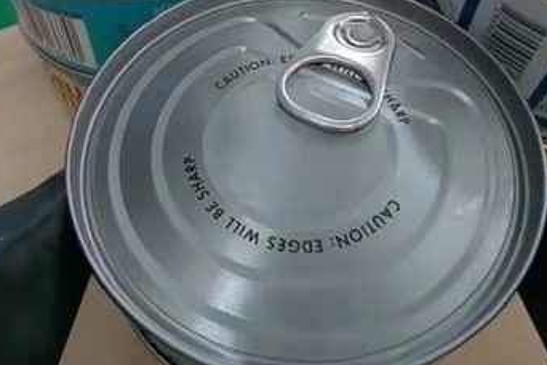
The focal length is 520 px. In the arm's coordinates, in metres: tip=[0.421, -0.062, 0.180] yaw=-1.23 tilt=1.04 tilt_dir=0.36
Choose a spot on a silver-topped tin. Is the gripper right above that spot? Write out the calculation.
Silver-topped tin: at (307, 178)
Going straight down, the gripper lands at: (308, 195)
Gap right in the picture ≈ -0.001 m
Gap up in the picture ≈ -0.010 m (measured in the arm's xy plane; from this camera angle, the point appears above the landing spot)
Picture right, in the arm's axes = (cos(yaw), sin(yaw)) = (cos(-1.23), sin(-1.23)) = (0.334, -0.942)
Picture up, in the arm's axes = (-sin(yaw), cos(yaw)) = (0.942, 0.334)
Move = gap right · picture right + gap up · picture up = -0.001 · (0.334, -0.942) + (-0.010) · (0.942, 0.334) = (-0.010, -0.002) m
New position = tip + move = (0.421, -0.062) + (-0.010, -0.002) = (0.411, -0.064) m
Distance to move = √((-0.010)² + (-0.002)²) = 0.010 m
Lined up (within 0.02 m)? 0.010 < 0.02, so yes
